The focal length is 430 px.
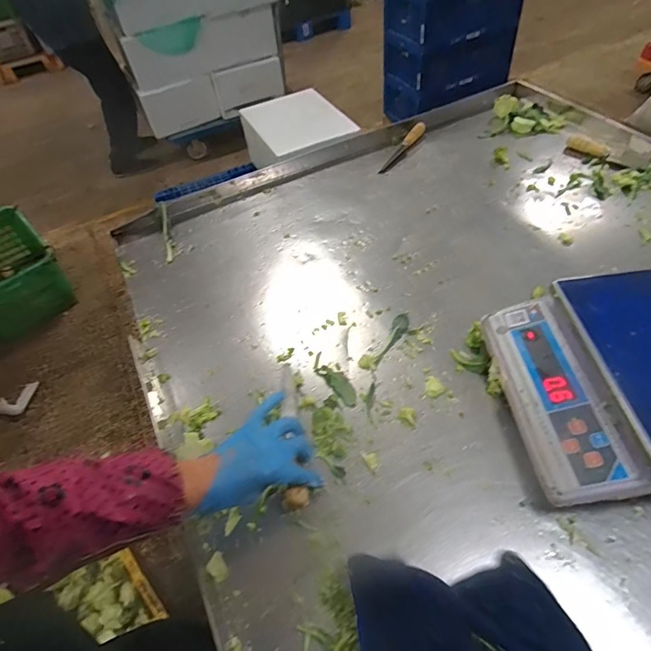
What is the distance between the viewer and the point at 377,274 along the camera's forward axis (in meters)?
0.808

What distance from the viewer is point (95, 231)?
7.472ft

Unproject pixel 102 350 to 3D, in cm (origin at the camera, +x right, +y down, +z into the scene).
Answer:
(-94.4, 10.4, 182.4)

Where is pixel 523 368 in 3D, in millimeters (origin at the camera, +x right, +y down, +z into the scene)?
(270, 58, 588)

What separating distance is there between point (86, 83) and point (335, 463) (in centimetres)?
266.8

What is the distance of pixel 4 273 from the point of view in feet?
6.816

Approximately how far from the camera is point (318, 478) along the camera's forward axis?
1.797 ft

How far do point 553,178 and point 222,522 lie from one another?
93.9 cm

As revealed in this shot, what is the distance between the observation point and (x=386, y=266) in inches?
32.34

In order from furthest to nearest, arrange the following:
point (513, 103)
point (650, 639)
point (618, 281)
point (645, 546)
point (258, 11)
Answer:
point (258, 11), point (513, 103), point (618, 281), point (645, 546), point (650, 639)

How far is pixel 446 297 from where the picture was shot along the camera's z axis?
757 millimetres

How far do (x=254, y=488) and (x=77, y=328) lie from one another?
1.718 metres

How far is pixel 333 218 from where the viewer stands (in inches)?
36.28

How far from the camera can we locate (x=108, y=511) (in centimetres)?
40.8

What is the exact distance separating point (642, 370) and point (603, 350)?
0.147 feet

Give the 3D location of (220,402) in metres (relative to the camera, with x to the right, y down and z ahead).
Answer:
(-0.161, 0.119, 0.663)

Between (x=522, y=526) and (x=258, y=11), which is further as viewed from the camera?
(x=258, y=11)

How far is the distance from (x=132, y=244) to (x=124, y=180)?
6.024ft

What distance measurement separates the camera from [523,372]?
58.4 cm

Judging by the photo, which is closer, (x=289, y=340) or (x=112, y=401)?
(x=289, y=340)

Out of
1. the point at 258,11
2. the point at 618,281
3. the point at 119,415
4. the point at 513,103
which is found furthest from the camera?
the point at 258,11

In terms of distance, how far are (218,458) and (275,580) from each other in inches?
6.29

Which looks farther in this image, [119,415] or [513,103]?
[119,415]
